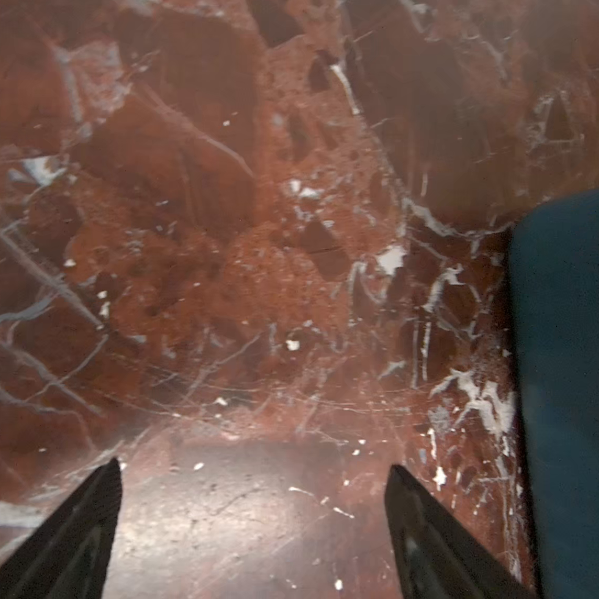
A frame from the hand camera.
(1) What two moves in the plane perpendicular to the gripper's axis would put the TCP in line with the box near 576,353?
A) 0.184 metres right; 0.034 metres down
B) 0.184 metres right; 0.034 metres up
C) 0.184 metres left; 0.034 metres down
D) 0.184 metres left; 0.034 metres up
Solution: A) 0.184 metres right; 0.034 metres down
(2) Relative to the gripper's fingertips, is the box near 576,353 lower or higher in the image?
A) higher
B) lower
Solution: A) higher
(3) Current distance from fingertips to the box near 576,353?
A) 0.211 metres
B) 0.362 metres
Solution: A) 0.211 metres
